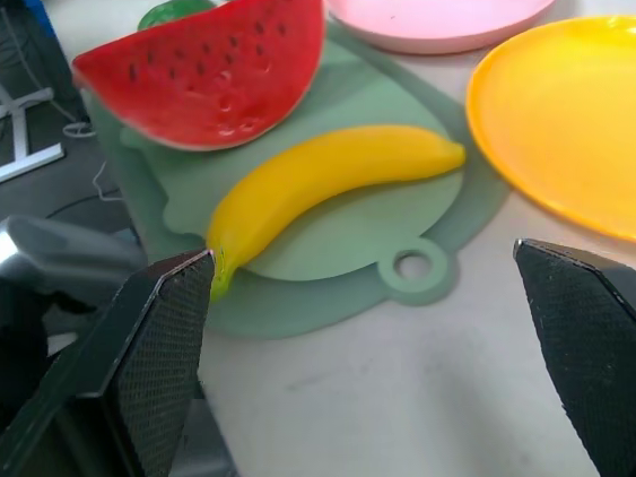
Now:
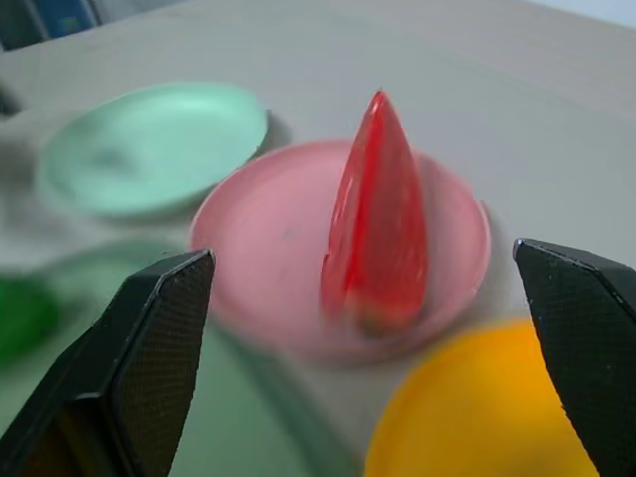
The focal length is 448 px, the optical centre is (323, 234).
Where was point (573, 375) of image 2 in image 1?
on the gripper
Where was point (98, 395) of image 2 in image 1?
on the gripper
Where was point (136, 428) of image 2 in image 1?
on the gripper
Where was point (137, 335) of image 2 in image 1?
on the gripper
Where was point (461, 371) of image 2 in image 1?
[508, 54]
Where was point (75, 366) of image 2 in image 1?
on the gripper
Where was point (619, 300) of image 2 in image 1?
on the gripper
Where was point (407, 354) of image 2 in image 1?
[467, 57]
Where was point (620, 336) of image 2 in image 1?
on the gripper
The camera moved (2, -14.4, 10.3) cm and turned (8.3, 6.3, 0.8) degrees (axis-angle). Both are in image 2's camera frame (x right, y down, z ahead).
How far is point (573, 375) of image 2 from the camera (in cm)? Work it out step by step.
In image 1: it moves with the camera, so can't triangulate
Depth: about 7.9 cm
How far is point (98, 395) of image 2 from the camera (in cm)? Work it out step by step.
In image 1: it moves with the camera, so can't triangulate
Depth: about 5.6 cm
